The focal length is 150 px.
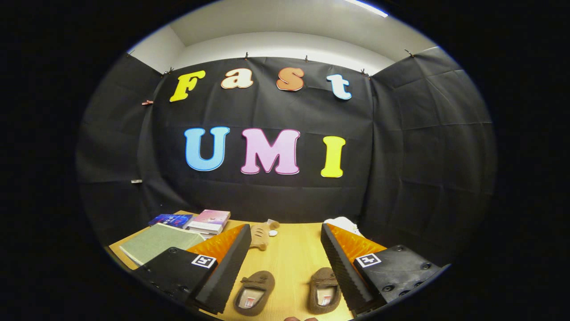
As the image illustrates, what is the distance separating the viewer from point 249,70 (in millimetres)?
835

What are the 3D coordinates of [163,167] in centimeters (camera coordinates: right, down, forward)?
(-95.2, 1.0, 80.1)

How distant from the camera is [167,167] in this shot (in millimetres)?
807

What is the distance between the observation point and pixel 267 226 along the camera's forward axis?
2.135 feet

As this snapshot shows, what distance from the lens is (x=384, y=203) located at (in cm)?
81.9

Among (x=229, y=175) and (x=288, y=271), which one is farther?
(x=229, y=175)

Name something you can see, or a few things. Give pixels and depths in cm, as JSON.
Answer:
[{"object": "wooden table", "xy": [289, 253], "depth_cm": 49.1}]

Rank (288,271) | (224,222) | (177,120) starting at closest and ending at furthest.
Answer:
(288,271) → (224,222) → (177,120)

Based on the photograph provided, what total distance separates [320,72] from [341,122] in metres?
0.512

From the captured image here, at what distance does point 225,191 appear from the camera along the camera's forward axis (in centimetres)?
86.1

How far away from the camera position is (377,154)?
931 mm

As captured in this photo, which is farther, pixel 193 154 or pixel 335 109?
pixel 335 109

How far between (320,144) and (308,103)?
1.095 feet

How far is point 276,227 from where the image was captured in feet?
2.258

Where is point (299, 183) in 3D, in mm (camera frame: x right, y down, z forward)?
(66, 121, 915)

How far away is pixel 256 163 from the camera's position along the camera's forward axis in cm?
87.6

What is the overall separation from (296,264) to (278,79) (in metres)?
1.211

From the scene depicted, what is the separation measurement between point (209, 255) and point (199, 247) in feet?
0.049
